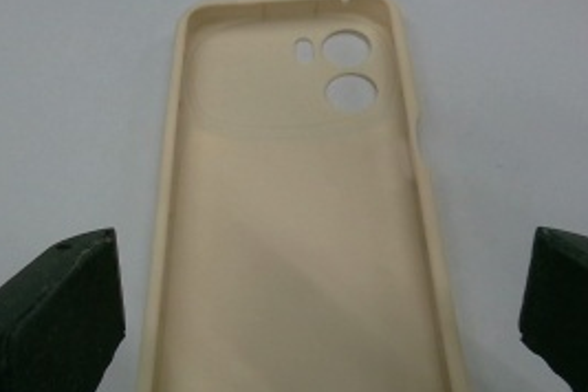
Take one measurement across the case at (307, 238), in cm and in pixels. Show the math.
True span: about 8.2 cm
Opposite edges: (155, 238), (437, 238)
Span in the image = 437 - 155 = 282 px
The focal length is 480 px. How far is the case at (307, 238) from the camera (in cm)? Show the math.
Depth = focal length * true span / span in the image = 480 * 8.2 / 282 = 14.0 cm
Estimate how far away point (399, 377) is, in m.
0.123
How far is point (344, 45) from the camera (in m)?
0.178
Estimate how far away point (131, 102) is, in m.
0.171
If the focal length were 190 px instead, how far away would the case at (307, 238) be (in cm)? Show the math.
Depth = focal length * true span / span in the image = 190 * 8.2 / 282 = 5.5 cm
